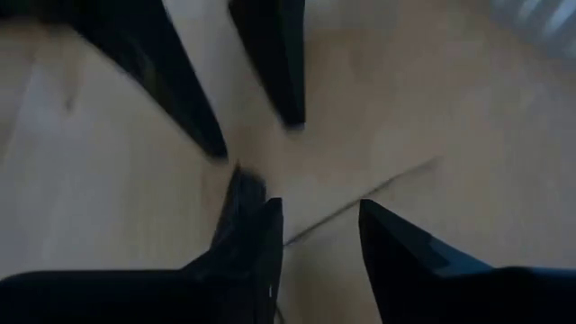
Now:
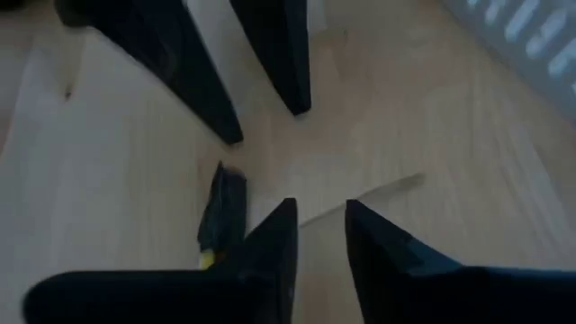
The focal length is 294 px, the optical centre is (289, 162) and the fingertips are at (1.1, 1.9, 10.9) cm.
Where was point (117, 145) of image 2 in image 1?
[118, 156]
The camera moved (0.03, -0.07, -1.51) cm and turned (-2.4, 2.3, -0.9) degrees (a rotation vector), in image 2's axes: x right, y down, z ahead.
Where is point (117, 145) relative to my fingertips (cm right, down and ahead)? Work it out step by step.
In image 1: (118, 156)
Lens distortion: small
With the camera's turn undone = (118, 156) rotated by (2.4, -2.3, 0.9) degrees = (102, 141)
Disparity in x = 102 - 117 = -15 px
Pixels from centre = 102 - 289 = -187 px
Depth = (focal length · move right - pixels from centre · move ahead) / disparity = (294 · 0.03 - (-187) · (-1.51)) / (-15) = (8.82 - 282.37) / (-15) = -273.55 / (-15) = 18.2 cm
Right of the camera ≈ -10.8 cm
Down from the camera ≈ -1.1 cm
From the fingertips = (right, down, depth) - fingertips = (-10.8, -1.1, 18.2) - (1.1, 1.9, 10.9) = (-11.9, -3.0, 7.3) cm
Between the fingers? no
